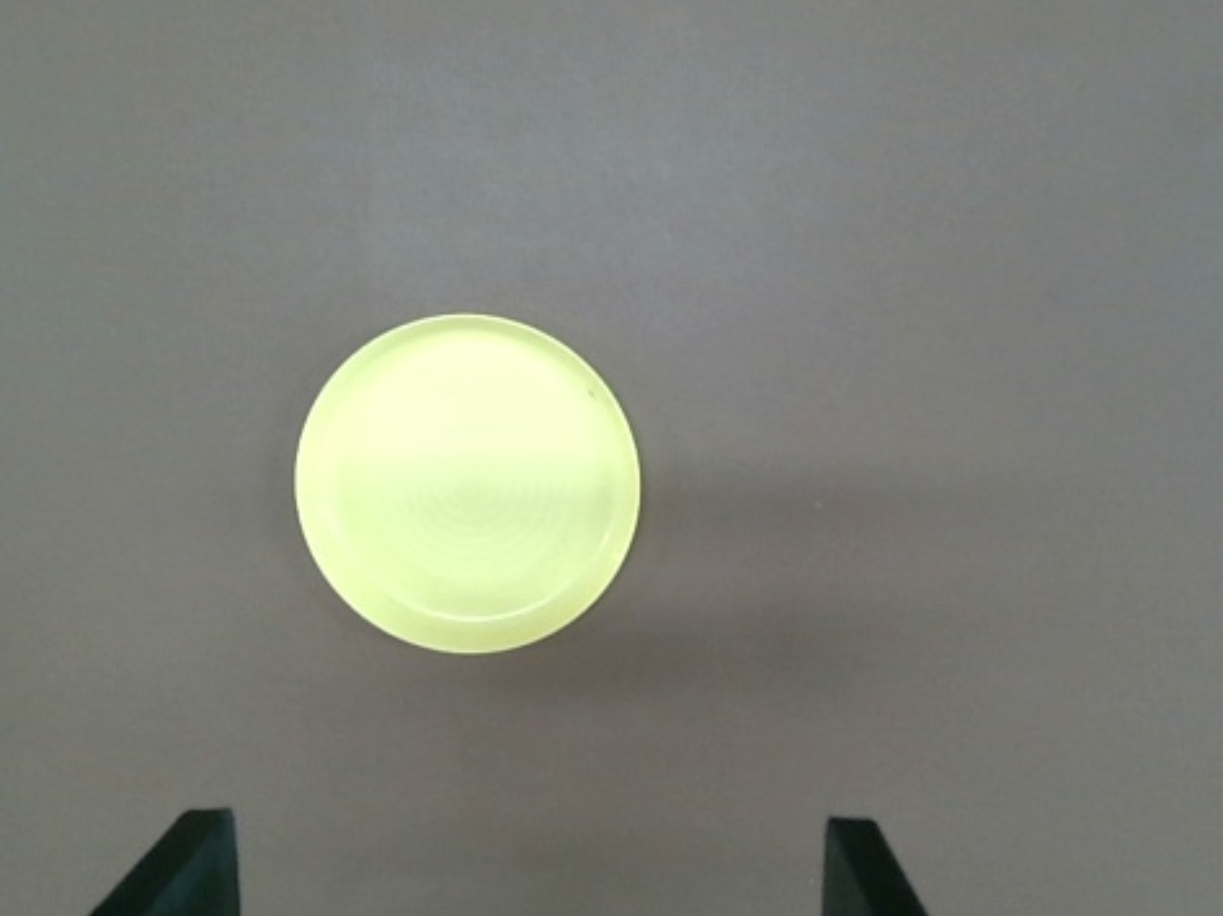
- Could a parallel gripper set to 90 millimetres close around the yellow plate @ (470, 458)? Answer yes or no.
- no
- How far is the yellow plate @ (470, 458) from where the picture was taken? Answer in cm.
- ~54.9 centimetres
